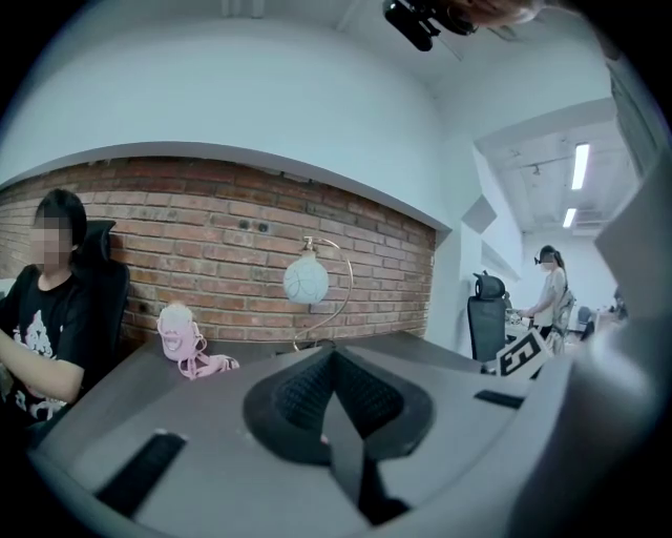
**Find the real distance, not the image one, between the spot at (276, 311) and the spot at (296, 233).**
32cm.

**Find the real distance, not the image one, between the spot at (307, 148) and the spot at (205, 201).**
42cm.

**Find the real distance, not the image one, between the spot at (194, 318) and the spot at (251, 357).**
26cm.

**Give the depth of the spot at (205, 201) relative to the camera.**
46cm.

